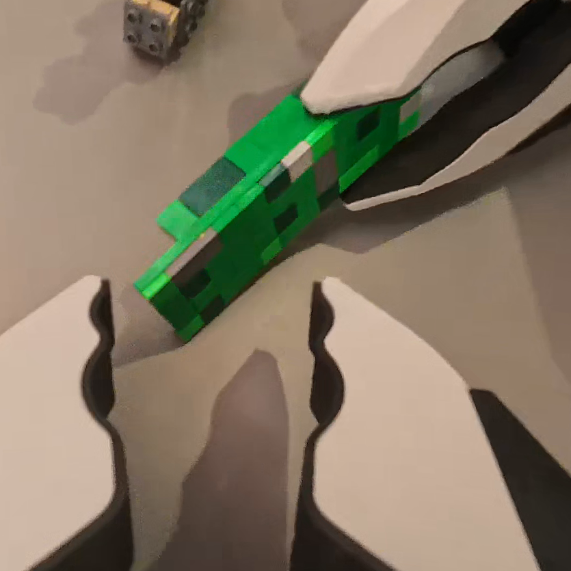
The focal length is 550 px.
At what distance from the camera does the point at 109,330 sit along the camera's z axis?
0.378ft

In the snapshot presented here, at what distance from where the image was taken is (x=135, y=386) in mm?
151

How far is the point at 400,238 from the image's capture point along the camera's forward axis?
7.76 inches

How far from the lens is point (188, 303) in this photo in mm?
146

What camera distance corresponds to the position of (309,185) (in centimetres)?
15.3

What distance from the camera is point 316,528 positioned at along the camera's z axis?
0.070 meters

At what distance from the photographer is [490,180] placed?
0.218 meters

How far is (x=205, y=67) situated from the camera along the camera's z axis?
8.01 inches
